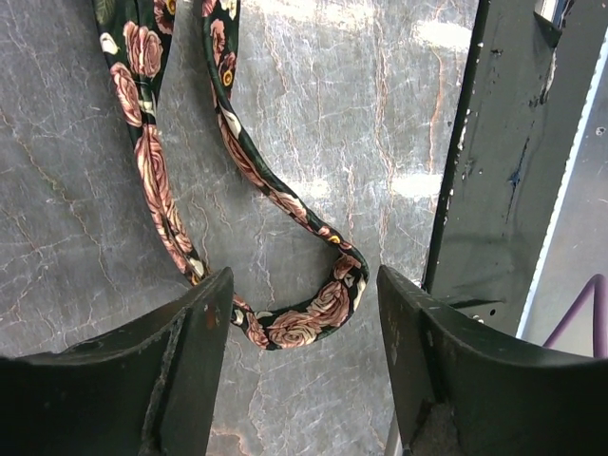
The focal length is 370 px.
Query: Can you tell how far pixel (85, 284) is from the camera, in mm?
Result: 186mm
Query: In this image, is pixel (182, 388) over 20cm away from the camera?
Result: no
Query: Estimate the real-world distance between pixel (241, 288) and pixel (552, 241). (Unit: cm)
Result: 27.7cm
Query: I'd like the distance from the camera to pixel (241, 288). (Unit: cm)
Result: 22.2cm
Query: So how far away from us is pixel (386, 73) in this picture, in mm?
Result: 215mm
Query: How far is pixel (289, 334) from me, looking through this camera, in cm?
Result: 21.4cm
